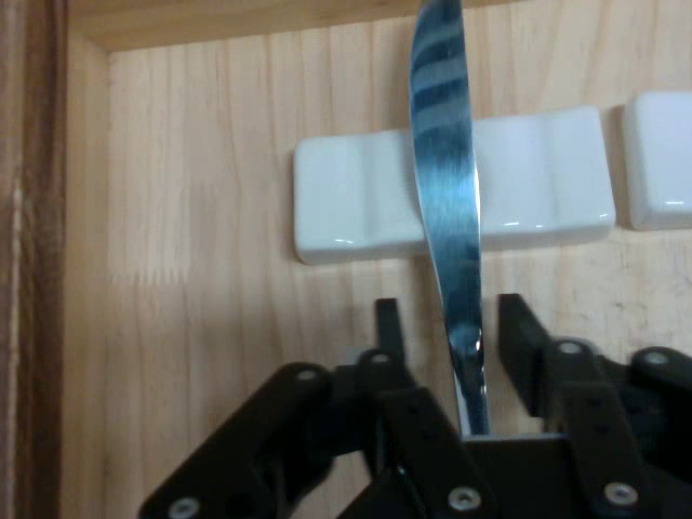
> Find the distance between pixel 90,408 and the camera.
23.8 centimetres
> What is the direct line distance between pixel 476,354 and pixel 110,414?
13.4 centimetres
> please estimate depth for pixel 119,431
24.0 centimetres
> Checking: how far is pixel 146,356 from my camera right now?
24.3 centimetres
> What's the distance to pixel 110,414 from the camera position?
24.2 centimetres
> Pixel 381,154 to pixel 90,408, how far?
13.8 centimetres
